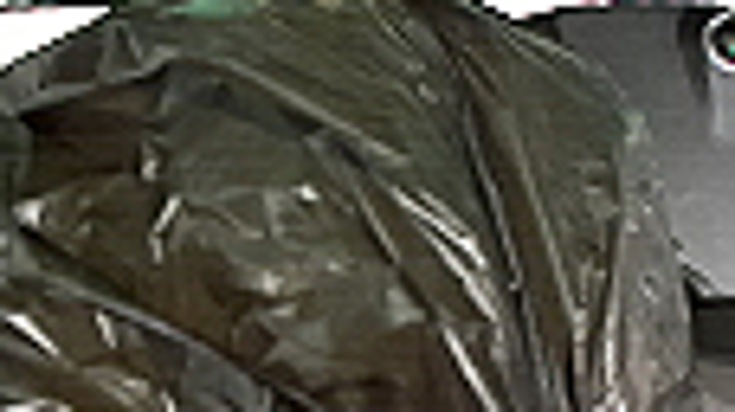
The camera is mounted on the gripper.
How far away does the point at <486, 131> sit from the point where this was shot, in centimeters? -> It's roughly 14.5 cm from the lens.
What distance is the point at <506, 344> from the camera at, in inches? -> Around 4.8 in.
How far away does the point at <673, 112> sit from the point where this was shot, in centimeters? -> The point at <673, 112> sits about 57.4 cm away.
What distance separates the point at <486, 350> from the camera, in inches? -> 5.0 in or so.
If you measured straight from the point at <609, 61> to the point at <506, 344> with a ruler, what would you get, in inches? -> Around 20.6 in.
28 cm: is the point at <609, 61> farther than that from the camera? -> yes
